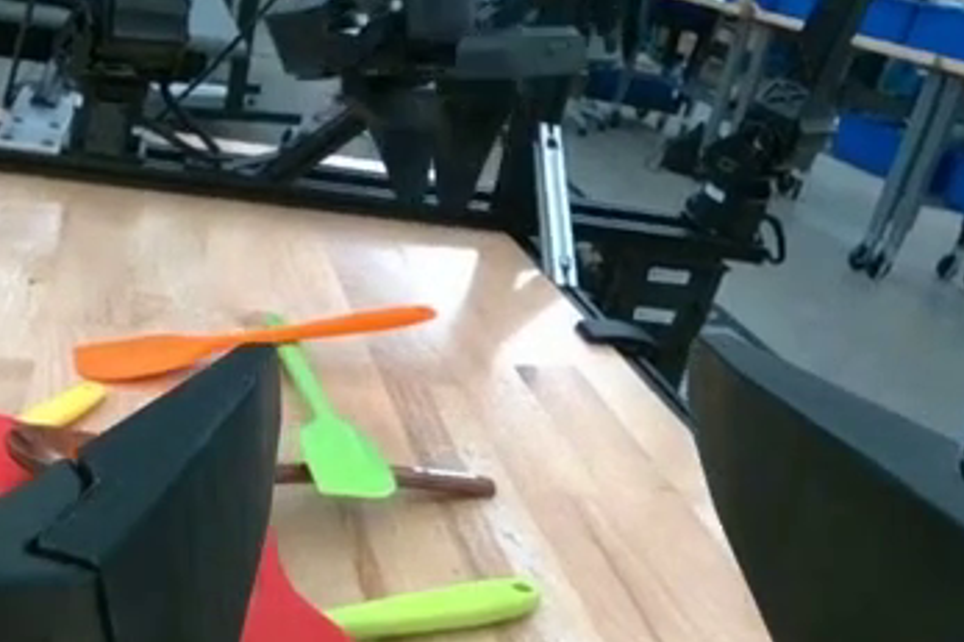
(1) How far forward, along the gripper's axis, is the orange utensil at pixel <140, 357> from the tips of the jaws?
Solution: I'd say 321 mm.
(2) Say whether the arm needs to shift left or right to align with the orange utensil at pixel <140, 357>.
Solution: The orange utensil at pixel <140, 357>? left.
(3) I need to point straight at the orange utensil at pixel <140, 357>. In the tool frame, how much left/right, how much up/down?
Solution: It's 146 mm to the left and 177 mm down in the gripper's frame.
